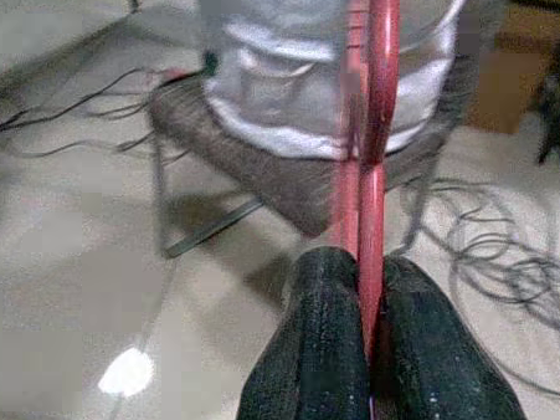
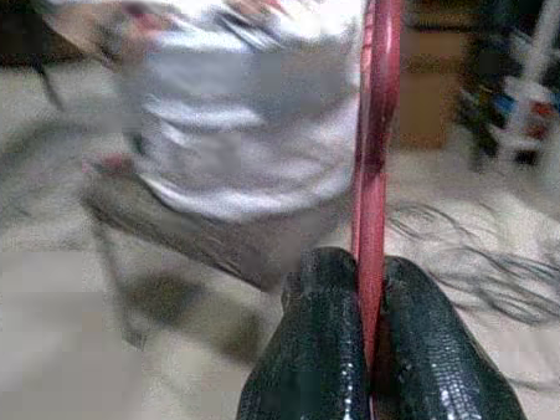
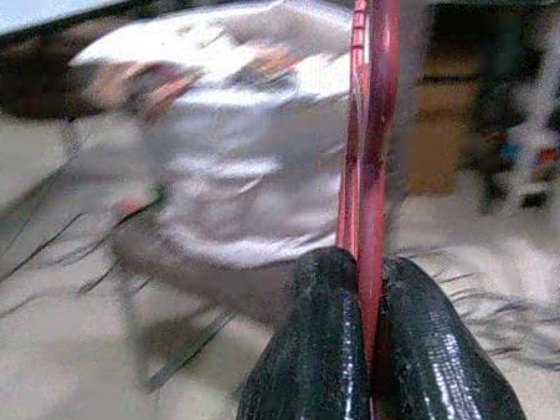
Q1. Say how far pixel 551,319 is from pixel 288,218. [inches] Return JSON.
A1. {"result_in": 31.4}

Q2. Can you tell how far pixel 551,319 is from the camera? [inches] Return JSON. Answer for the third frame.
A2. {"result_in": 45.0}

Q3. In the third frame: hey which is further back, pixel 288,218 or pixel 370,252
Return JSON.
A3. {"result": "pixel 288,218"}

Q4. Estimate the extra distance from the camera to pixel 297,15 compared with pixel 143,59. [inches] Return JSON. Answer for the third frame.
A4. {"result_in": 6.8}

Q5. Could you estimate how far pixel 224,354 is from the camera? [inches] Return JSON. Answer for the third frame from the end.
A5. {"result_in": 36.0}

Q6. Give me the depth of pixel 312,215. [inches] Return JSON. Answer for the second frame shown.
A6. {"result_in": 29.5}

